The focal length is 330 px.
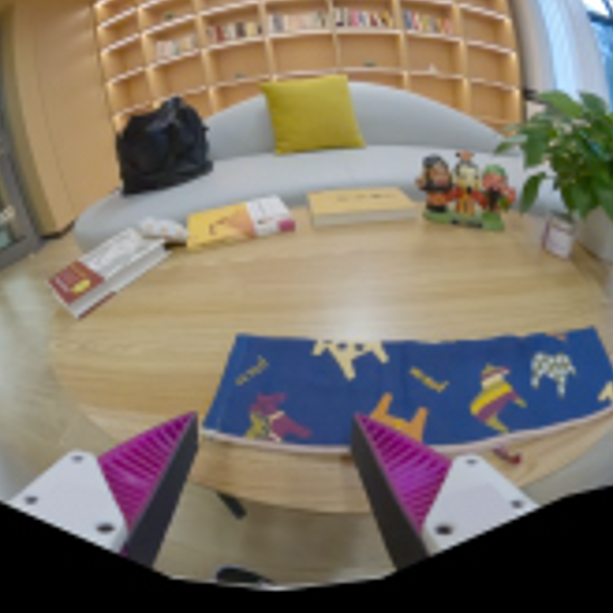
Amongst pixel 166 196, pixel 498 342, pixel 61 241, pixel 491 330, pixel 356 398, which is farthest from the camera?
pixel 61 241

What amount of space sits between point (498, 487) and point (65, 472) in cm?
14.1

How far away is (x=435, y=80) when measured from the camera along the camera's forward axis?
2273mm

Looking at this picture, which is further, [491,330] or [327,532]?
[327,532]

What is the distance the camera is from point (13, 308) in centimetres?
130.1

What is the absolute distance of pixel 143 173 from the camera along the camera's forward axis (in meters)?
1.037

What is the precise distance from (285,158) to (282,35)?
1.783m

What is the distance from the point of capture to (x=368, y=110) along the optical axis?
4.336 feet

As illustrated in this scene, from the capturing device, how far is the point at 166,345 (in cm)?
37.9

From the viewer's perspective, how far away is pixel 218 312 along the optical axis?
423 mm

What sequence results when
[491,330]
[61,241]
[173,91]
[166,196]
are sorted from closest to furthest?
[491,330]
[166,196]
[61,241]
[173,91]

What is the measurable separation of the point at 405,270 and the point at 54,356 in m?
0.535

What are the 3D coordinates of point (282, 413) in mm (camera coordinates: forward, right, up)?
(292, -21, -99)

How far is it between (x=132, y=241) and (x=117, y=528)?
59.3 centimetres

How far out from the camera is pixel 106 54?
6.056ft

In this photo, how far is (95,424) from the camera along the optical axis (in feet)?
0.931

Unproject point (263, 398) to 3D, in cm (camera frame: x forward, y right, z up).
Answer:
(30.6, -4.0, -8.9)

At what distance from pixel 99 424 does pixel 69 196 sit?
2.542 metres

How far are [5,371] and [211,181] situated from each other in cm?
123.8

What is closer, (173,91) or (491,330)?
(491,330)

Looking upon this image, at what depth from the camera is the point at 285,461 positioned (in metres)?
0.256

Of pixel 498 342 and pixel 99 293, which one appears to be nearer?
pixel 498 342

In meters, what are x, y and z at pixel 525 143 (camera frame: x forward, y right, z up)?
(0.406, 0.382, 0.267)
